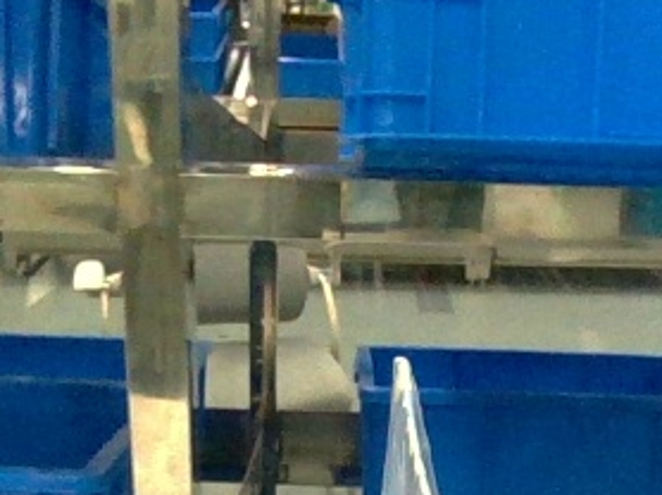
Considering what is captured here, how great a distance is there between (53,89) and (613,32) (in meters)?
0.51

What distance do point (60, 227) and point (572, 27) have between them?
307 mm

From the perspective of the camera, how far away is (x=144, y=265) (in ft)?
1.85

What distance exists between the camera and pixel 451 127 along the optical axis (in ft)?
1.75

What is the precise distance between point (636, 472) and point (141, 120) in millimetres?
731

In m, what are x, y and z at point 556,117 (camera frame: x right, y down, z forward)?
(0.123, -0.070, 0.535)

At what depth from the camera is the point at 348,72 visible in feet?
1.93

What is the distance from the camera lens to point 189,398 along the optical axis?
589 mm

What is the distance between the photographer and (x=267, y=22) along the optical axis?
120.0 cm

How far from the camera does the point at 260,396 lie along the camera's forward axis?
1.31 metres

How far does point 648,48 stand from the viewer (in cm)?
53.3

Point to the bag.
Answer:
(406,455)

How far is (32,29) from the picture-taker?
835 mm

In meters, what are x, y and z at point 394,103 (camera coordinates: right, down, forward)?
(0.034, -0.077, 0.532)

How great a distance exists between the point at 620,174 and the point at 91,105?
0.55m
